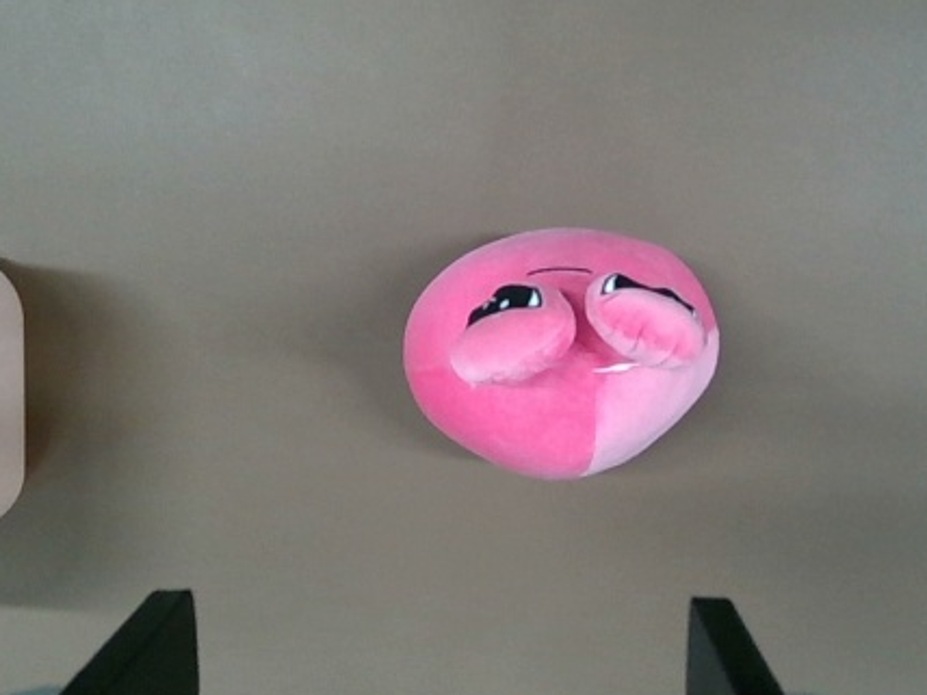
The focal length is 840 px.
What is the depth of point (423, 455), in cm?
58.9
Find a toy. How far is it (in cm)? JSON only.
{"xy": [568, 364], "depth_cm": 42.0}
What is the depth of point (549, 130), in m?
0.552
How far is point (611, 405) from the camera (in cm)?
42.8
